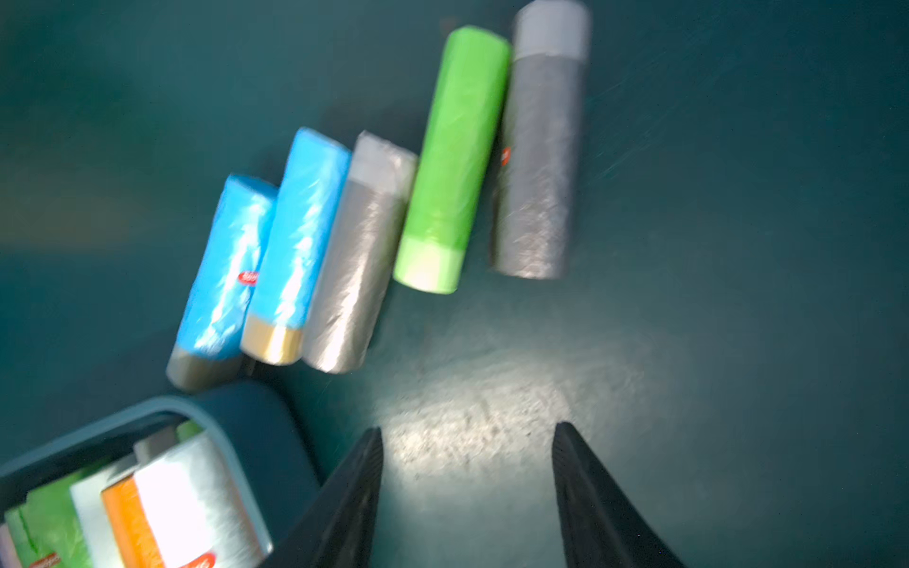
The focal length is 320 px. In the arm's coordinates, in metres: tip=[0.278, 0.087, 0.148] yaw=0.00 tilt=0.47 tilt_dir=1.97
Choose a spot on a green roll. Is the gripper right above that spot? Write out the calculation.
Green roll: at (468, 97)
Going straight down, the gripper lands at: (498, 340)
Error right in the picture ≈ -0.017 m
Error up in the picture ≈ 0.144 m
Picture right, in the arm's axes = (cos(yaw), sin(yaw)) = (cos(0.00), sin(0.00)) = (1.000, 0.000)
Picture up, in the arm's axes = (-sin(yaw), cos(yaw)) = (0.000, 1.000)
Move = error right · picture right + error up · picture up = -0.017 · (1.000, 0.000) + 0.144 · (0.000, 1.000) = (-0.017, 0.144) m
New position = tip + move = (0.278, 0.087) + (-0.017, 0.144) = (0.261, 0.231) m
Length of the move = √((-0.017)² + 0.144²) = 0.145 m
Lined up (within 0.02 m)? 0.145 ≥ 0.02, so no
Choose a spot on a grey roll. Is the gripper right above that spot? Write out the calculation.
Grey roll: at (544, 105)
Going straight down, the gripper lands at: (498, 340)
Error right in the picture ≈ 0.026 m
Error up in the picture ≈ 0.136 m
Picture right, in the arm's axes = (cos(yaw), sin(yaw)) = (cos(0.00), sin(0.00)) = (1.000, 0.000)
Picture up, in the arm's axes = (-sin(yaw), cos(yaw)) = (0.000, 1.000)
Move = error right · picture right + error up · picture up = 0.026 · (1.000, 0.000) + 0.136 · (0.000, 1.000) = (0.026, 0.136) m
New position = tip + move = (0.278, 0.087) + (0.026, 0.136) = (0.304, 0.223) m
Length of the move = √(0.026² + 0.136²) = 0.138 m
Lined up (within 0.02 m)? 0.138 ≥ 0.02, so no
